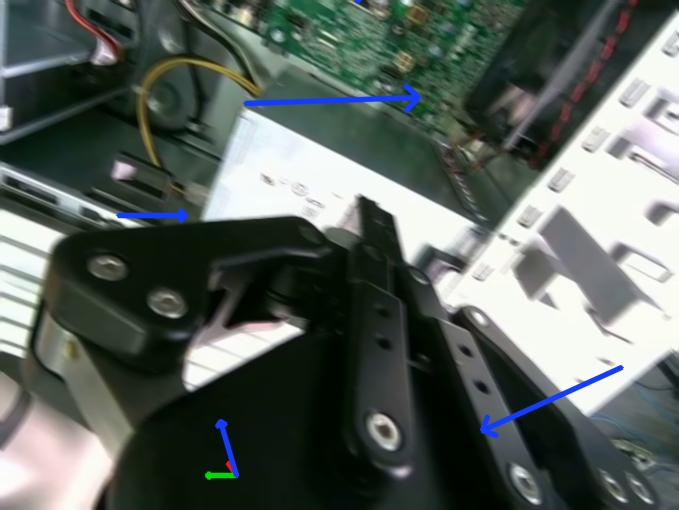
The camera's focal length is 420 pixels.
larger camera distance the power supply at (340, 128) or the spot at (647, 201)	spot at (647, 201)
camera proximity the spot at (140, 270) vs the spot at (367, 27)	spot at (140, 270)
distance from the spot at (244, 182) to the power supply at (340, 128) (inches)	2.7
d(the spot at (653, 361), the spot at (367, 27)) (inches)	19.2
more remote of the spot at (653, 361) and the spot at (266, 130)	spot at (653, 361)
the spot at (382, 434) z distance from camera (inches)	2.5
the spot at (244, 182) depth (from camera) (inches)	8.5
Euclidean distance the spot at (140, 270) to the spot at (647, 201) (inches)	17.1
